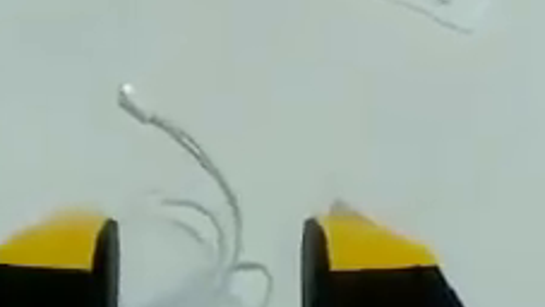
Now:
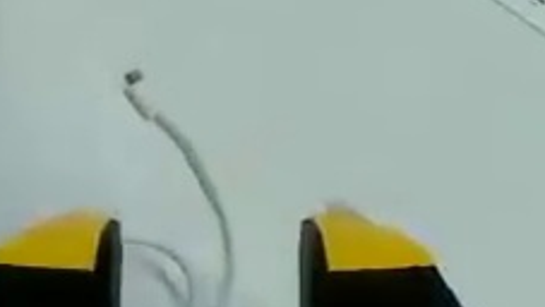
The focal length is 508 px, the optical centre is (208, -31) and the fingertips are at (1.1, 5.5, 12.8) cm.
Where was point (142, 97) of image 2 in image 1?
[137, 103]
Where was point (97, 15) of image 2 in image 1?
[62, 55]
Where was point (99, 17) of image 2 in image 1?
[65, 57]
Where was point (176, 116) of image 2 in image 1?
[170, 117]
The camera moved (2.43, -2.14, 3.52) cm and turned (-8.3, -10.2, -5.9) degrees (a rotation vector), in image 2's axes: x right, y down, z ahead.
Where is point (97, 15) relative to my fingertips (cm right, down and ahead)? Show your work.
Match in image 1: (62, 55)
Lens distortion: too large to triangulate
Depth: about 25.6 cm
Right of the camera = (x - centre x) * depth / focal length = (97 - 208) * 25.6 / 508 = -5.6 cm
Down from the camera = (y - centre y) * depth / focal length = (15 - (-31)) * 25.6 / 508 = 2.3 cm
From the fingertips = (right, down, depth) - fingertips = (-5.6, 2.3, 25.6) - (1.1, 5.5, 12.8) = (-6.7, -3.2, 12.8) cm
Between the fingers? no
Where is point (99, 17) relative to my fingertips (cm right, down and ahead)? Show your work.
Match in image 1: (65, 57)
Lens distortion: too large to triangulate
Depth: about 25.5 cm
Right of the camera: about -5.6 cm
Down from the camera: about 2.5 cm
From the fingertips = (right, down, depth) - fingertips = (-5.6, 2.5, 25.5) - (1.1, 5.5, 12.8) = (-6.7, -3.0, 12.7) cm
Between the fingers? no
